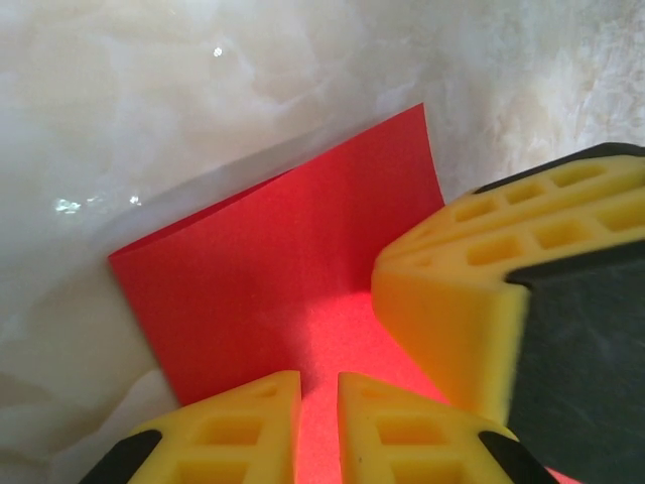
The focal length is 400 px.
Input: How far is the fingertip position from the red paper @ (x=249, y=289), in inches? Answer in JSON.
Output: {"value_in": 1.2}
